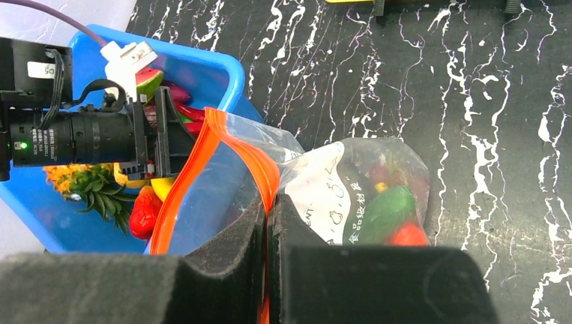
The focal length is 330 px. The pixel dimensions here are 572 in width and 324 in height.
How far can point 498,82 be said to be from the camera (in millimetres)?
352

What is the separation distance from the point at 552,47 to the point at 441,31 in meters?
0.115

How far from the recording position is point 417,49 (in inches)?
15.93

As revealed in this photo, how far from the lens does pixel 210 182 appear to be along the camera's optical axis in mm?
201

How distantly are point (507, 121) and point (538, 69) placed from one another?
0.065 meters

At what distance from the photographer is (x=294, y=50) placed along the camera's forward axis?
49.0 cm

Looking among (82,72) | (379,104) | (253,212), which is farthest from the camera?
(82,72)

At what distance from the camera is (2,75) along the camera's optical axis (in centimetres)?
27.2

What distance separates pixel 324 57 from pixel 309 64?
0.93 inches

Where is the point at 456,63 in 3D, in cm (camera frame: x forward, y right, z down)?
(37.8, 20.0, -11.6)

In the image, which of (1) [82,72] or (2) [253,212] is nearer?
(2) [253,212]

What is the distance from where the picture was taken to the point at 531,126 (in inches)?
12.81

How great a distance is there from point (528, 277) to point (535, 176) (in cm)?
9.6

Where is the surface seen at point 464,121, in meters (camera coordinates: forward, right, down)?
(0.355, 0.197, -0.045)

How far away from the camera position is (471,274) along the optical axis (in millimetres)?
32

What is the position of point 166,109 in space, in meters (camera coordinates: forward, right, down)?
(0.362, -0.133, -0.058)

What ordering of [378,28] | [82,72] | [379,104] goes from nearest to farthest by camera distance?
[379,104] → [378,28] → [82,72]

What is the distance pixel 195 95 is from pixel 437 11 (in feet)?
1.226

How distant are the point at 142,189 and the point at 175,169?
155 millimetres

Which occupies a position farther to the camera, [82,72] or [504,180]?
[82,72]

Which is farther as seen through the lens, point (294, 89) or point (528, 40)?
point (294, 89)

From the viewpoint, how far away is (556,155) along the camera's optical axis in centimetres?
30.9

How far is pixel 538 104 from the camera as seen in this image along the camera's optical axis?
32.8cm
